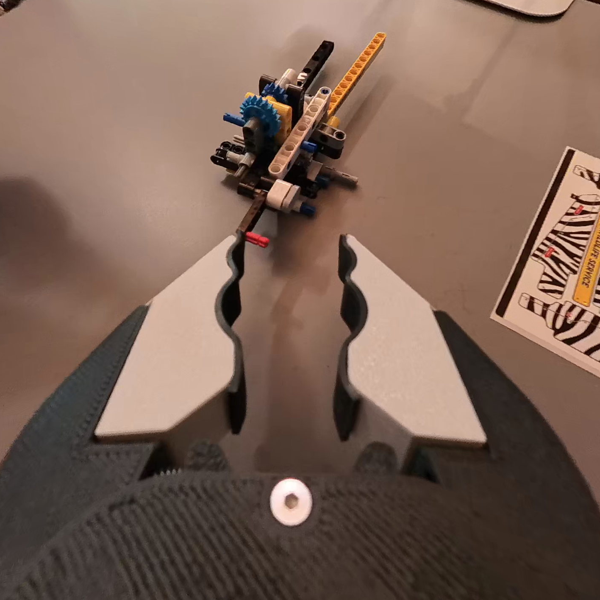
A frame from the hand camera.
**Please determine how far apart the point at (x=15, y=126) and the part-built lego model seen at (x=284, y=141) are. Use centimeters. Digits only.**
21

**So how far is the point at (x=161, y=81) from the point at (x=231, y=346)? Use centimeters. Digits only.**
26

**Is the point at (x=231, y=346) further away from the camera than the part-built lego model seen at (x=284, y=141)? Write 1 for yes and 0 for no.**
0

**Is the point at (x=136, y=190) less than 32 cm away from where the picture was taken? Write 1 for yes and 0 for no.**
1

**Distance of the point at (x=165, y=327) from the lens? Use centimeters. Digits only.**
9

**Give me the depth of the point at (x=15, y=126). Use centimeters. Digits only.**
23

**How much distance separates the camera from the point at (x=161, y=81)? Use centimeters. Digits only.**
25

**Out of the point at (x=468, y=350) and the point at (x=252, y=63), which one is the farther away?**
point at (x=252, y=63)

